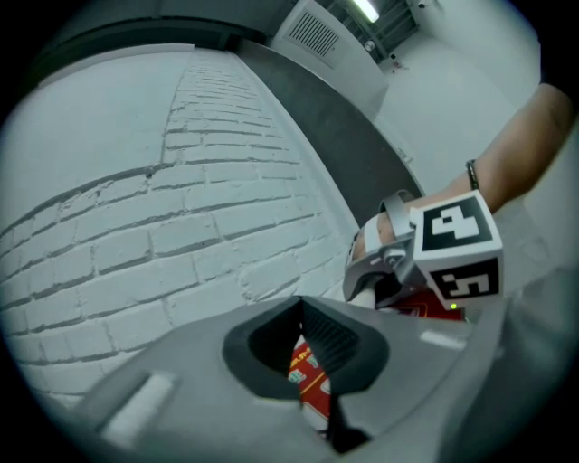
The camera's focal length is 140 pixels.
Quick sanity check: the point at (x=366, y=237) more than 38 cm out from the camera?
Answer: no
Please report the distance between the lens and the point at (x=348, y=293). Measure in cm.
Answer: Close to 17.4 cm.
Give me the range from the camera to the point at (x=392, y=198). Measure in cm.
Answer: Close to 14.2 cm.
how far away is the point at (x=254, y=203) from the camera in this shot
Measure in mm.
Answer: Maybe 291 mm.
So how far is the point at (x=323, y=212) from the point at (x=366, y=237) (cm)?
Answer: Estimated: 24.9 cm.
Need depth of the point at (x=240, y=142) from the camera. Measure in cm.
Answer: About 33.6 cm from the camera.
